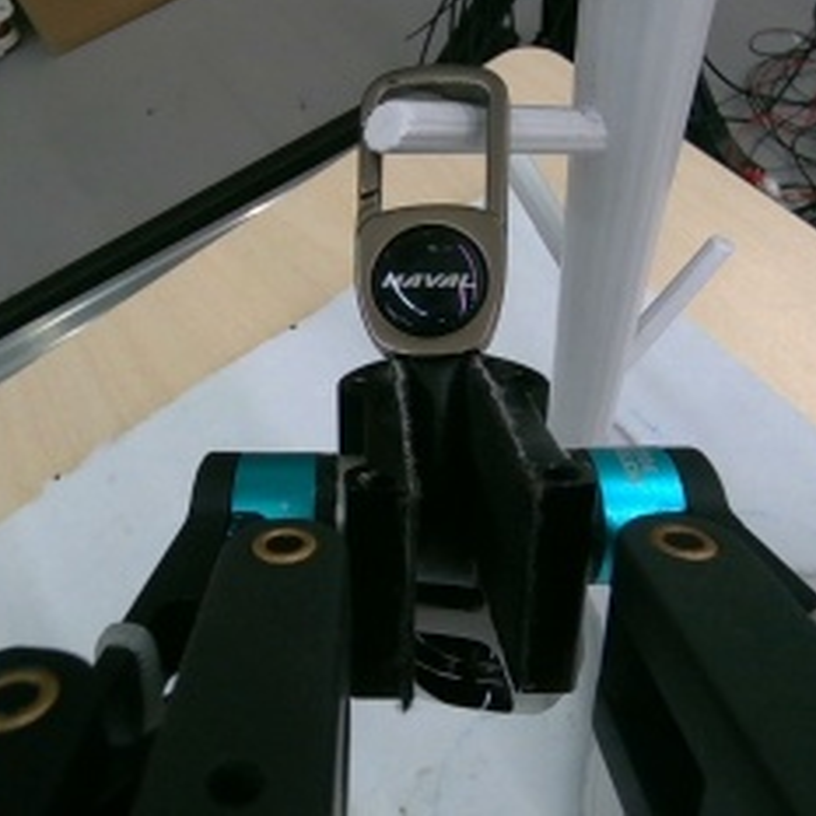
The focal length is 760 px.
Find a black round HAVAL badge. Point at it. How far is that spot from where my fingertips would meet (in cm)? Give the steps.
Where the fingertips would meet: pixel (416, 439), depth ≈ 11.2 cm
Black round HAVAL badge: pixel (432, 264), depth ≈ 10.9 cm
Forward = object depth - fingertip depth = 10.9 - 11.2 = -0.3 cm
Right of the fingertips ≈ 0.2 cm
Down from the fingertips ≈ -2.5 cm
Straight-line distance = sqrt(forward^2 + right^2 + down^2) = sqrt((-0.3)^2 + 0.2^2 + (-2.5)^2) = 2.5 cm
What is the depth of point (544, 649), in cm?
8.1
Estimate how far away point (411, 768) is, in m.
0.263
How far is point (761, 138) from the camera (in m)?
1.148
